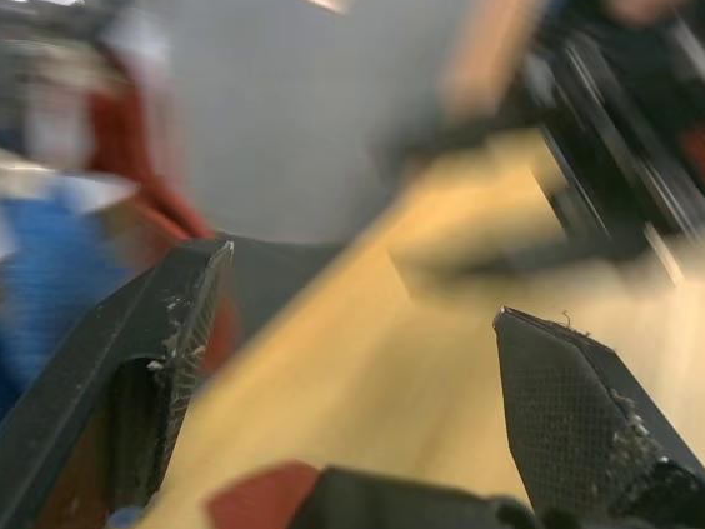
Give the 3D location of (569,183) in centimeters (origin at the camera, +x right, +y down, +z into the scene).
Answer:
(7.0, -2.6, 16.1)

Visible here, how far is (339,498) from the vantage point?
5.0 centimetres

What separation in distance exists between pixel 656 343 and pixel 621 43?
213 mm

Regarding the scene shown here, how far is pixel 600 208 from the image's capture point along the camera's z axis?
5.97 inches

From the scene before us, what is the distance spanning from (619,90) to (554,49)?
2.8cm

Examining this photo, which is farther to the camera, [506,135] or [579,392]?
[506,135]

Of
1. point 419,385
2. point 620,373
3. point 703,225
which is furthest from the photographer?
point 419,385

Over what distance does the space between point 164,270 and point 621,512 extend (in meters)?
0.07

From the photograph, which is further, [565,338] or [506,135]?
[506,135]

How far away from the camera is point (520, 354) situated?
0.311 ft

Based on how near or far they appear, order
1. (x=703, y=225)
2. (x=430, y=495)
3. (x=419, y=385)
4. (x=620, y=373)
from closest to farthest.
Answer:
1. (x=430, y=495)
2. (x=620, y=373)
3. (x=703, y=225)
4. (x=419, y=385)

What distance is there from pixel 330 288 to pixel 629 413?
0.720 ft

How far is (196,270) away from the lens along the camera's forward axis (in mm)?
77

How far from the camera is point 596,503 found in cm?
6.9

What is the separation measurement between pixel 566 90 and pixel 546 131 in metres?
0.01

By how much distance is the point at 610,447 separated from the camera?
6.7 cm

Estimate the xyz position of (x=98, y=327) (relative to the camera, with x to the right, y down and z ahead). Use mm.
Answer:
(-35, 8, 65)

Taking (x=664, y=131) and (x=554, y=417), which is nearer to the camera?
(x=554, y=417)

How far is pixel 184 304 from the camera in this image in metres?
0.07

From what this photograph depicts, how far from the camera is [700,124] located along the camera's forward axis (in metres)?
0.15

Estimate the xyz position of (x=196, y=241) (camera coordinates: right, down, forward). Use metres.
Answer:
(-0.029, -0.004, 0.090)

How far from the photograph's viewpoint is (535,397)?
3.42 inches
